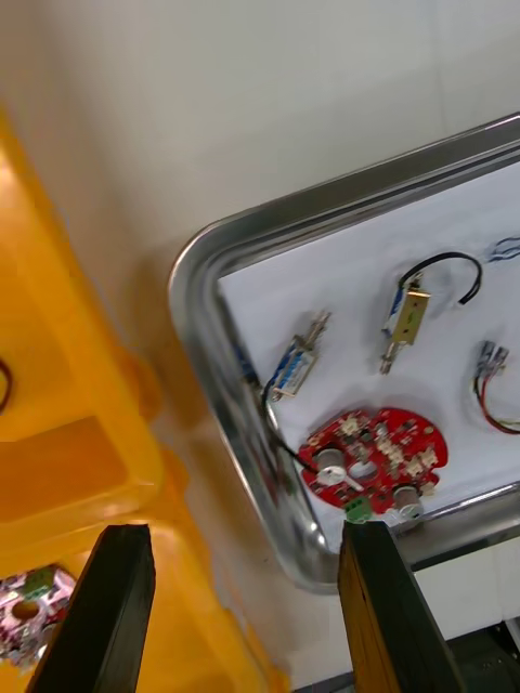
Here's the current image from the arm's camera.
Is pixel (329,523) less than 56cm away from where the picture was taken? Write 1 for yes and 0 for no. 1
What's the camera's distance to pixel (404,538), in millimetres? About 291mm.
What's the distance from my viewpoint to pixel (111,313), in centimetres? About 22.4cm.
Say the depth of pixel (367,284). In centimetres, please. About 23.2cm.
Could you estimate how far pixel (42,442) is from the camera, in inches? About 9.4in.
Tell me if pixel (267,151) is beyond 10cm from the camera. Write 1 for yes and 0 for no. 1
